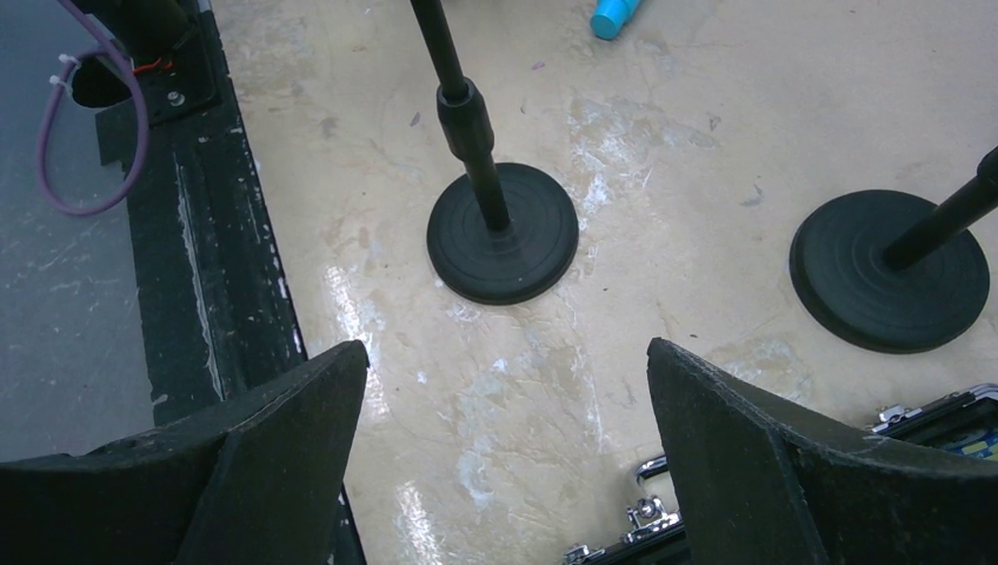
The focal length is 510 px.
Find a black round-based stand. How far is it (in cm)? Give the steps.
Pixel: (889, 264)
Opposite edges: (886, 190), (931, 349)
Size in the image = √((931 - 886)² + (349 - 190)²) = 165 px
Physical size ≈ 10.6 cm
Distance from the camera = focal length · physical size / size in the image = 510 · 10.6 / 165 = 32.8 cm
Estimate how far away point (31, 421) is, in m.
0.36
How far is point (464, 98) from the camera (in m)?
0.24
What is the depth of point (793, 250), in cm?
33.8
